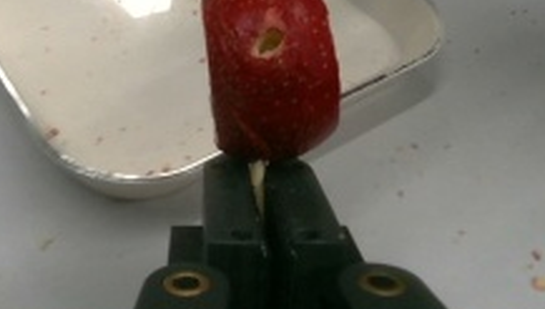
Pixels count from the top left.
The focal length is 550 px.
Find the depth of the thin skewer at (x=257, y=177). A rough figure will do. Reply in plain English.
97 millimeters from the camera.

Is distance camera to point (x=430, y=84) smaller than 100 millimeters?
no

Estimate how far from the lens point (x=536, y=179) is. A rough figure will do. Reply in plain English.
Point (x=536, y=179) sits about 190 millimeters away.

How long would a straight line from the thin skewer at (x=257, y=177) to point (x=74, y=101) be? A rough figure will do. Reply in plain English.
Roughly 92 millimeters in a straight line.

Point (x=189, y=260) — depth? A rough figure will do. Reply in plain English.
Depth: 82 millimeters.

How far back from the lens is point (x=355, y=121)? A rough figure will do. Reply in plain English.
190 millimeters.

